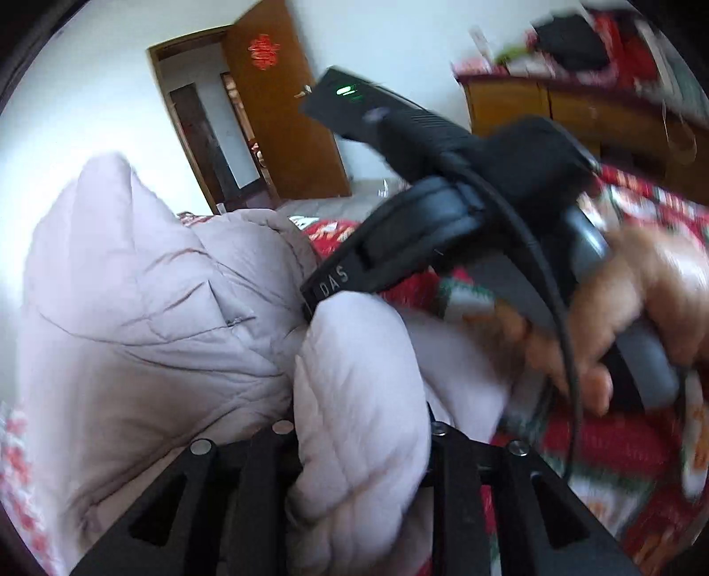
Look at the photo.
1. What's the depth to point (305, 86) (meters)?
Depth: 1.45m.
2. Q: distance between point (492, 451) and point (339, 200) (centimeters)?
approx 227cm
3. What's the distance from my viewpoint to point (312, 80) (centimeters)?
Around 139cm.
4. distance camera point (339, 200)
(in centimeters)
The camera is 215cm from point (339, 200).
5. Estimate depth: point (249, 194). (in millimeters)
About 2663mm from the camera.
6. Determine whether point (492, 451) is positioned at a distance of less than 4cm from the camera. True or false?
false
